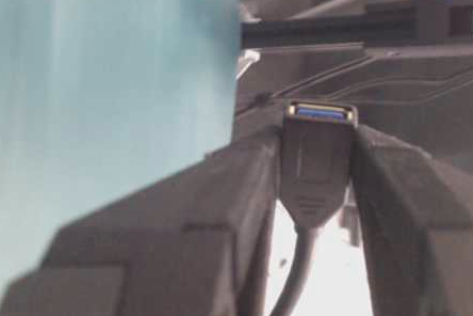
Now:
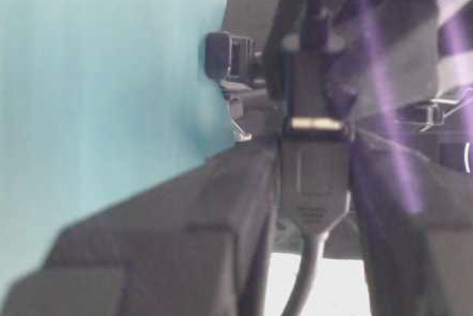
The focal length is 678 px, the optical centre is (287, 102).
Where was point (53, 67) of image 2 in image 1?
out of view
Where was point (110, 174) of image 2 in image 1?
[93, 15]
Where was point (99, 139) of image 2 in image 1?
out of view
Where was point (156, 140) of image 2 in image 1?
out of view
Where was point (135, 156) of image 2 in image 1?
[124, 7]
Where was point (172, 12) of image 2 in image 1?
out of view
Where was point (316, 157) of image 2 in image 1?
moved
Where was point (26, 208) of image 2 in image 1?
out of view
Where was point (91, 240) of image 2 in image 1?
on the gripper
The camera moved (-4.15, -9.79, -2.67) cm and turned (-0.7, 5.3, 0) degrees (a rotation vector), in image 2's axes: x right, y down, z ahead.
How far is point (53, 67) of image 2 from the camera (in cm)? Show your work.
In image 1: out of view, so can't triangulate
Depth by eye ≈ 35.2 cm
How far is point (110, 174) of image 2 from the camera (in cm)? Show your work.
In image 1: (93, 15)
Lens distortion: small
Without the rotation = (93, 15) rotated by (0.7, -5.3, 0) degrees = (23, 4)
Parallax in y = 4 - 174 = -170 px
Pixels from centre = 4 - 102 = -98 px
Depth = (focal length × move down - pixels from centre × move ahead) / parallax = (678 × (-9.79) - (-98) × (-2.67)) / (-170) = (-6637.62 - 261.66) / (-170) = -6899.28 / (-170) = 40.6 cm
